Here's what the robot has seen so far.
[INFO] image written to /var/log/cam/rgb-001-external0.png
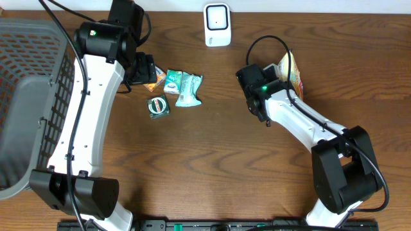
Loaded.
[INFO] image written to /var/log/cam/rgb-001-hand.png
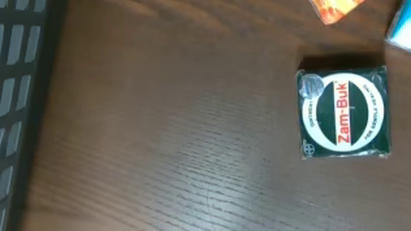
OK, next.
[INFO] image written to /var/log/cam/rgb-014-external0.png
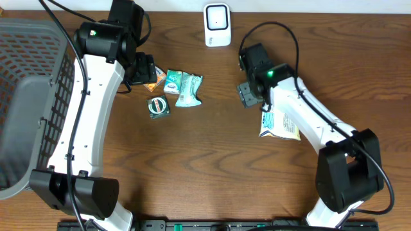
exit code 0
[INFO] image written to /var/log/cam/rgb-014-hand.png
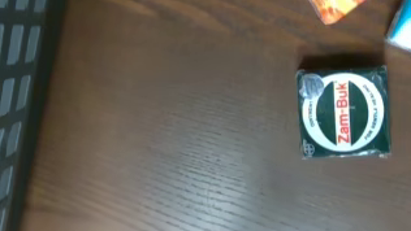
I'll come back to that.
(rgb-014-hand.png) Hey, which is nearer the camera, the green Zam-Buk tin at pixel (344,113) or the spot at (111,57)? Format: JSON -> {"answer": "green Zam-Buk tin at pixel (344,113)"}
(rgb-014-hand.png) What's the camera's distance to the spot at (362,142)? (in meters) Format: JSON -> {"answer_m": 0.290}
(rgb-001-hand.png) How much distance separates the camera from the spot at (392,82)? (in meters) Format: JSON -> {"answer_m": 0.304}
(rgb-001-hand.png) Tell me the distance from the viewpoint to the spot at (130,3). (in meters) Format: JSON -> {"answer_m": 0.338}
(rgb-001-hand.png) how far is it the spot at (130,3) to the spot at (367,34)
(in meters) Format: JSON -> {"answer_m": 0.183}
